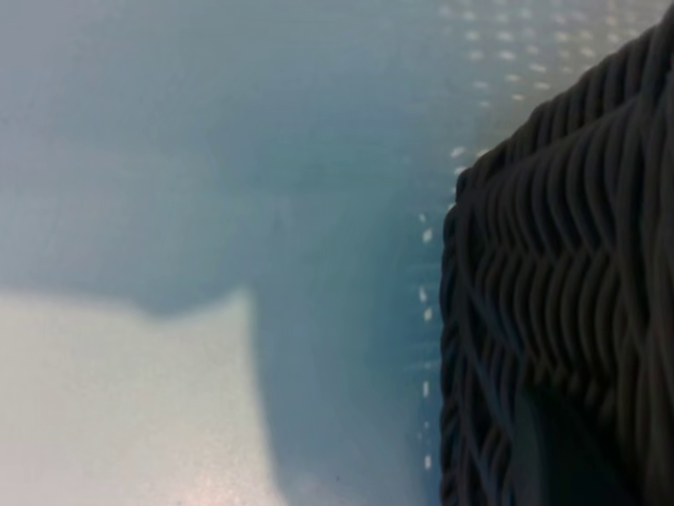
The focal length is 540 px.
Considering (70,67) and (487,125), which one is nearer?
(70,67)

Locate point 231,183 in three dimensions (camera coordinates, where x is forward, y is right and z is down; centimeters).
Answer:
(14.1, -2.9, -1.4)

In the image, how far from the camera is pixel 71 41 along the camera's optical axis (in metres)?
0.127

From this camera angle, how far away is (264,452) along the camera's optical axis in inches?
5.80

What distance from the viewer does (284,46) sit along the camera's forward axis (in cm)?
14.6

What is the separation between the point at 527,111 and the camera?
17.4 centimetres

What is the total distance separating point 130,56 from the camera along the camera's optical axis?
13.2cm

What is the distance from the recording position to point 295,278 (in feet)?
0.489

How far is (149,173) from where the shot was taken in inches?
5.28

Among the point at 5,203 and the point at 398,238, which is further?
the point at 398,238

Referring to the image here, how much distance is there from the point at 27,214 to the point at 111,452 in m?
0.060

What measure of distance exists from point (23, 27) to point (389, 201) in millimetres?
99

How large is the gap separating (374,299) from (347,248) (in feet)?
0.057

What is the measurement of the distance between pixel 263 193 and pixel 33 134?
5.4cm

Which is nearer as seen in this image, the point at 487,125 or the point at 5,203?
the point at 5,203

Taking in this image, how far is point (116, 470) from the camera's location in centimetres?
13.3

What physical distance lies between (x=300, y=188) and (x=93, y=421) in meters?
0.077

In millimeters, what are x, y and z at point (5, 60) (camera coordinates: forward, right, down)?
(122, -75, -40)

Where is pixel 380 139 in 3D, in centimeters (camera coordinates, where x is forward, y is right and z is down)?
(15.7, 1.1, -2.9)

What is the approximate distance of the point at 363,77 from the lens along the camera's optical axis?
0.155m
